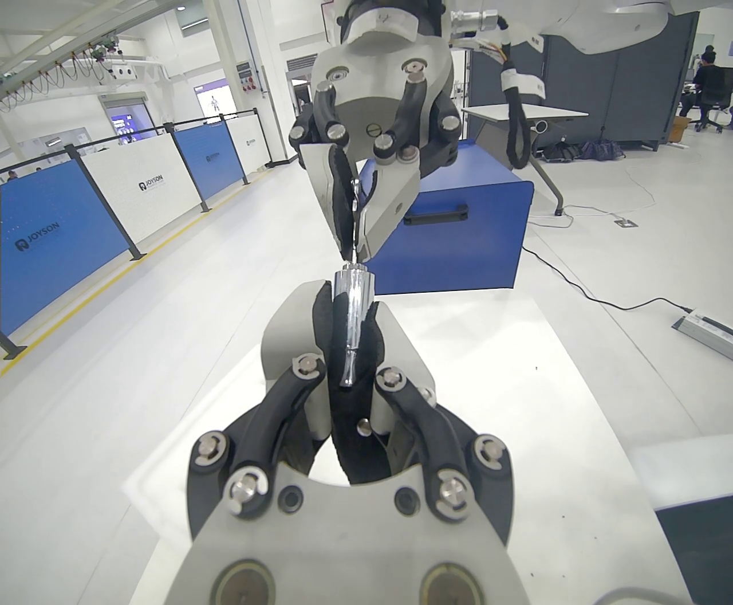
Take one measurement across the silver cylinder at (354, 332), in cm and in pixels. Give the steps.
Real size ≈ 5.1 cm
Endpoints: (354, 263), (354, 382)
Size in pixels = 382 - 263 = 119 px
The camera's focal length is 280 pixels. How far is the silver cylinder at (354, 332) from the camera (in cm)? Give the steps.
Distance from the camera = focal length × real size / size in pixels = 280 × 5.1 / 119 = 12.0 cm
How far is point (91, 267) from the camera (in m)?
2.488
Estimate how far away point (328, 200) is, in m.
0.122
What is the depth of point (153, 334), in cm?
175.6
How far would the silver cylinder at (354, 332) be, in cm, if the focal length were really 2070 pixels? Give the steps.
Distance from the camera = focal length × real size / size in pixels = 2070 × 5.1 / 119 = 88.7 cm
